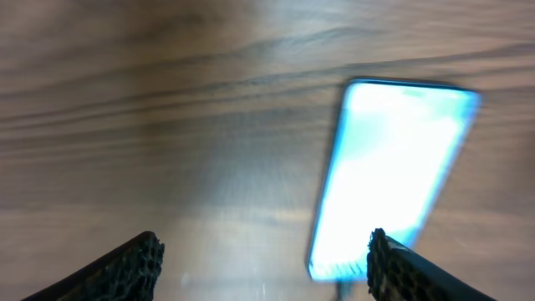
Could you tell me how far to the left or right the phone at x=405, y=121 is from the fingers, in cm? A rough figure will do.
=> right by 7 centimeters
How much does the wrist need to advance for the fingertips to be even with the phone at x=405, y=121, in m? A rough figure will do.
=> ~0.06 meters
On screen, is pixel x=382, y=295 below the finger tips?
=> yes
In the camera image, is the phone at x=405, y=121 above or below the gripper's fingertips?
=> above
